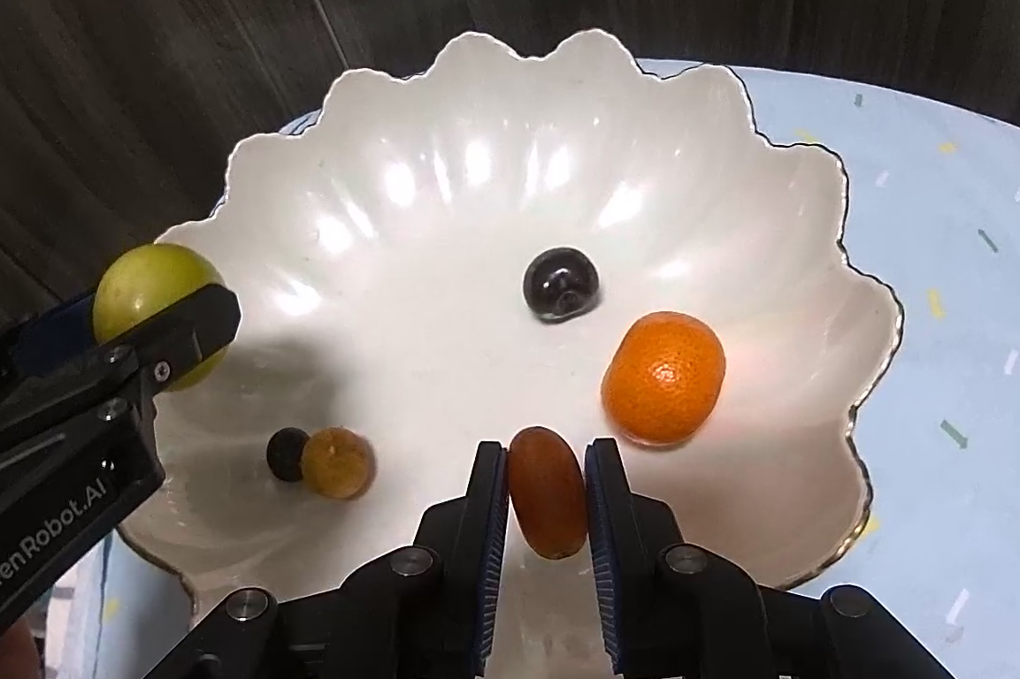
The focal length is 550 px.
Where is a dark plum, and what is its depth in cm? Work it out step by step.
Position in the image: (561, 285)
Edges: (524, 297), (596, 271)
Span in pixels = √((596 − 524)² + (297 − 271)²) = 77 px
Physical span ≈ 2.9 cm
Distance from the camera = focal length × physical span / span in pixels = 550 × 2.9 / 77 = 20.7 cm
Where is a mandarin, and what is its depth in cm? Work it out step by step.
Position in the image: (665, 377)
Edges: (633, 443), (695, 319)
Span in pixels = √((695 − 633)² + (443 − 319)²) = 139 px
Physical span ≈ 4.5 cm
Distance from the camera = focal length × physical span / span in pixels = 550 × 4.5 / 139 = 17.8 cm
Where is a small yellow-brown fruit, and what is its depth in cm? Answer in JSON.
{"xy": [338, 461], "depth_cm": 18.3}
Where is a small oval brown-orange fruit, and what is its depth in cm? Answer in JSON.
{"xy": [550, 492], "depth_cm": 11.1}
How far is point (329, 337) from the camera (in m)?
0.238
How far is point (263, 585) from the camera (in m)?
0.155
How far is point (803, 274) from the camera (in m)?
0.175
